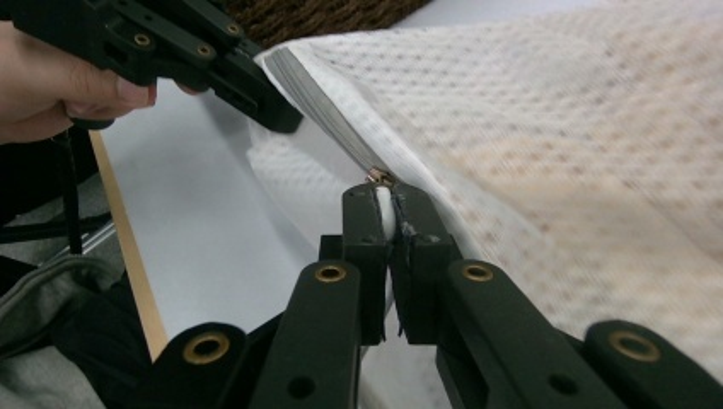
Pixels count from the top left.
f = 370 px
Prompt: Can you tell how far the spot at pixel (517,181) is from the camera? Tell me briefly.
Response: The depth of the spot at pixel (517,181) is 18.1cm.

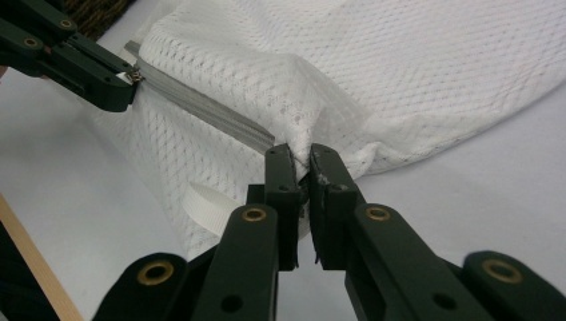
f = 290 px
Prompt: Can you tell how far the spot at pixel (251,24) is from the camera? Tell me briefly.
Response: The depth of the spot at pixel (251,24) is 25.3cm.

